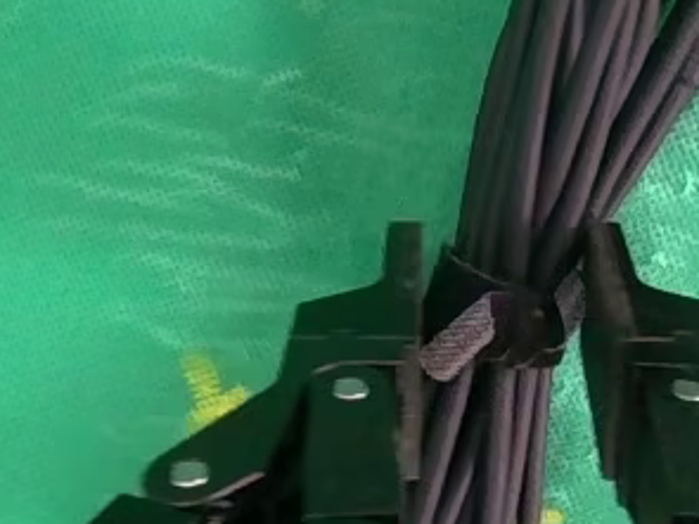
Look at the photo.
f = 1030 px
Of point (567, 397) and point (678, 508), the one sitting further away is point (567, 397).
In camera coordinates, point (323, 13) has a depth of 6.9 inches.
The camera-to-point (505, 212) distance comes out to 6.1 inches.
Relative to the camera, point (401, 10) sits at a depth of 6.9 inches.
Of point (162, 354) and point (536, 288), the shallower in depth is point (536, 288).
